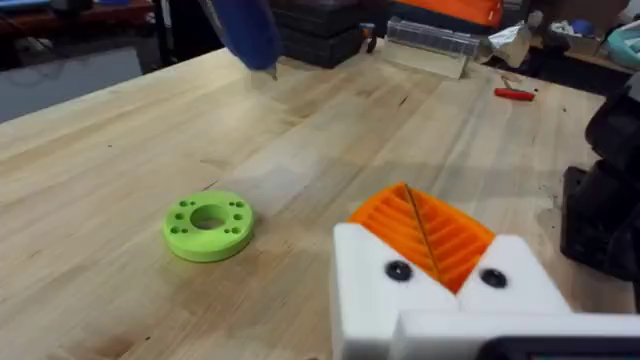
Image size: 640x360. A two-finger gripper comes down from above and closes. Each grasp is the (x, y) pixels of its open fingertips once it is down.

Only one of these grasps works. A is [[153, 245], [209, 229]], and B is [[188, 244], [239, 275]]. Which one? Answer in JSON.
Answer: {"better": "A", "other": "finger_hits_object"}

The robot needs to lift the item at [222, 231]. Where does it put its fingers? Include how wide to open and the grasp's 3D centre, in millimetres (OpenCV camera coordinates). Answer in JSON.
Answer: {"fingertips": [[210, 226], [260, 252]], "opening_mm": 64, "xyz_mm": [-84, 56, 371]}

